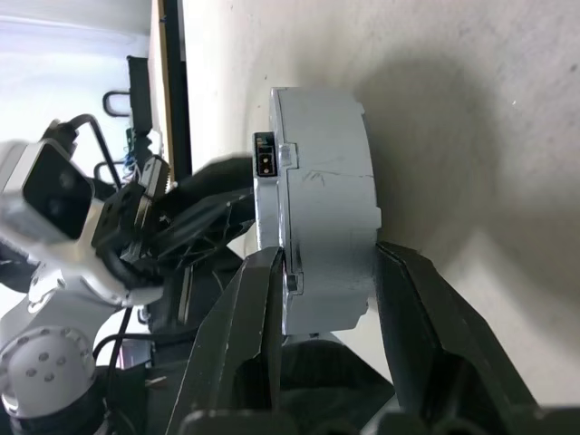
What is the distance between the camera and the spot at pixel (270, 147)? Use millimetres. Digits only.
109

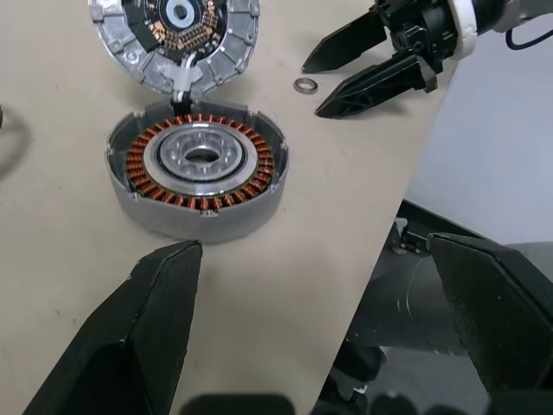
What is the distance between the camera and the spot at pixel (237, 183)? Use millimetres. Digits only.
166

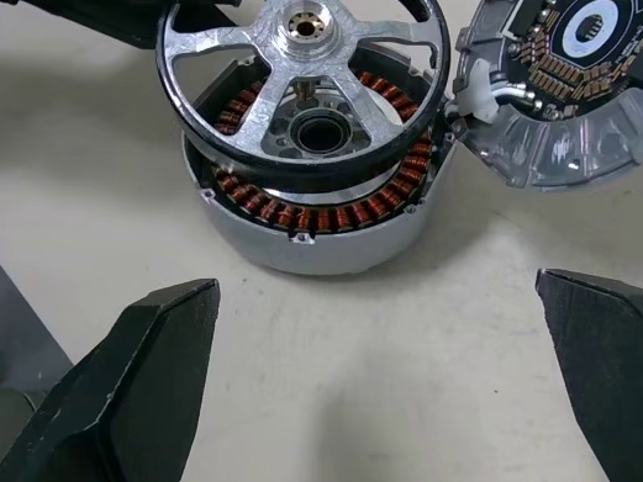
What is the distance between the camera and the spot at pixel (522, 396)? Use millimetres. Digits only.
146

